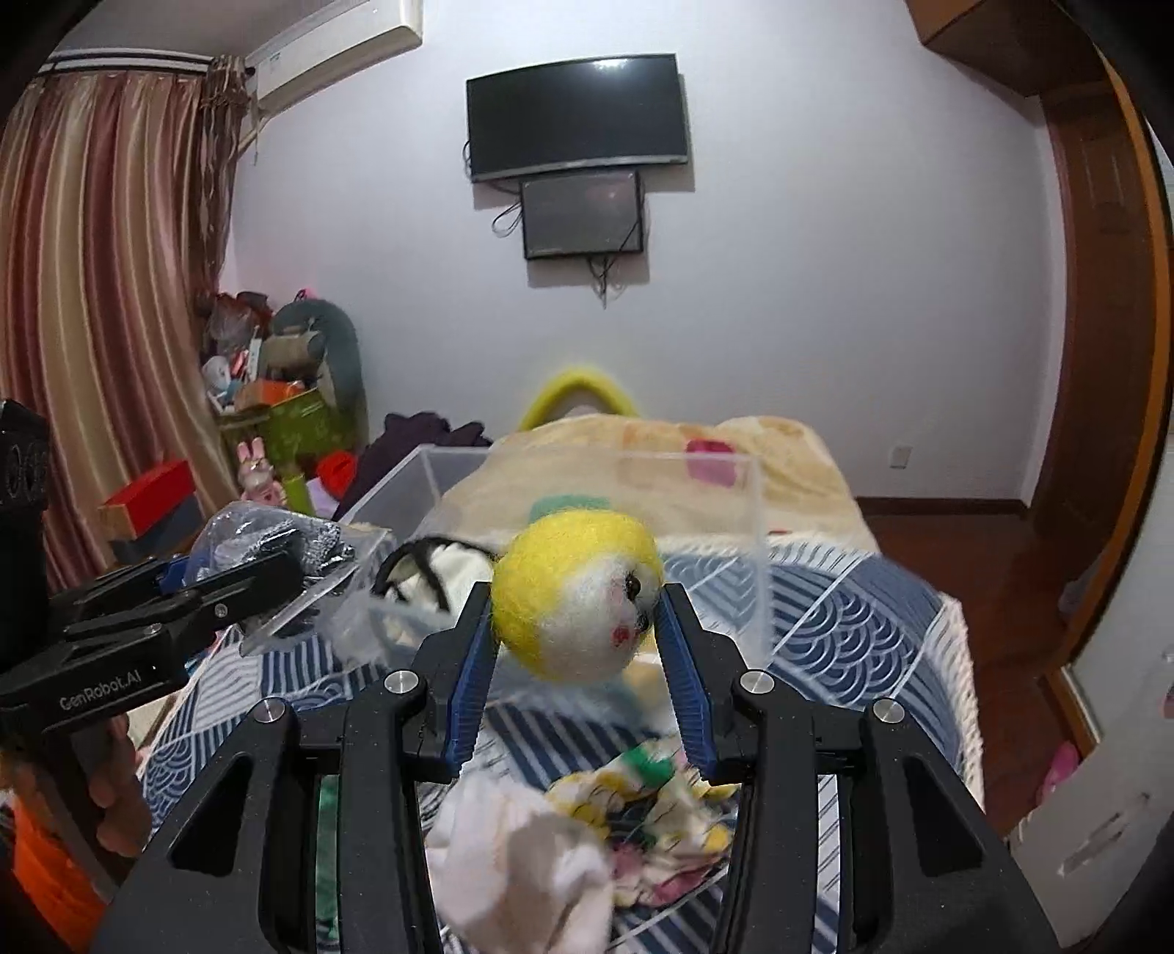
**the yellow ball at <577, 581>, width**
~0.041 meters

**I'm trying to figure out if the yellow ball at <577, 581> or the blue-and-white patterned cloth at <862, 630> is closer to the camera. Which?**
the yellow ball

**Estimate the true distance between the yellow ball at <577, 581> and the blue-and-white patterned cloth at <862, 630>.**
~0.207 meters

